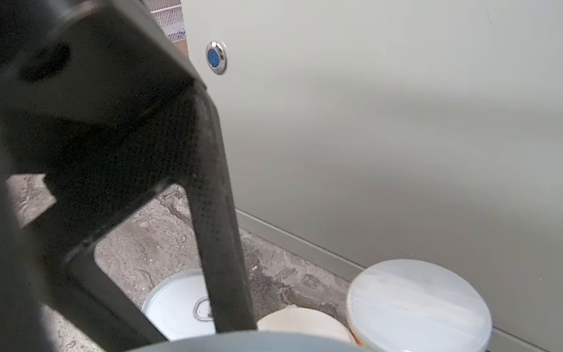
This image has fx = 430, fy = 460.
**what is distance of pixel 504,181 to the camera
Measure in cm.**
27.7 centimetres

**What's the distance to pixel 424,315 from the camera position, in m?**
0.240 metres

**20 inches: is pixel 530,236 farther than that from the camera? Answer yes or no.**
No

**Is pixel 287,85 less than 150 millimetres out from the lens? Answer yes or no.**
No

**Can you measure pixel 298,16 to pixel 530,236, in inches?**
8.1 inches

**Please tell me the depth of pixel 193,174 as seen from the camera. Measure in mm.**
99 millimetres

